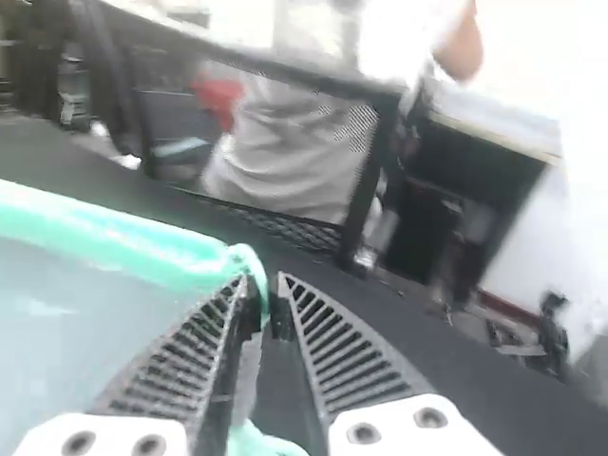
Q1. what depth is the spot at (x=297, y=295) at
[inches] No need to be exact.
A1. approximately 5 inches

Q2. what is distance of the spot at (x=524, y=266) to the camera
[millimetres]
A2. approximately 1551 millimetres

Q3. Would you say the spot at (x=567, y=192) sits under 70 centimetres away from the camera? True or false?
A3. false

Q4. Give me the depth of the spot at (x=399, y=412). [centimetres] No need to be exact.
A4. approximately 8 centimetres

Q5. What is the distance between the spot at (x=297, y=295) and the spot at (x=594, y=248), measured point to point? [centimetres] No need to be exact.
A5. approximately 162 centimetres

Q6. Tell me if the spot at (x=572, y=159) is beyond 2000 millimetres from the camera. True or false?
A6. false

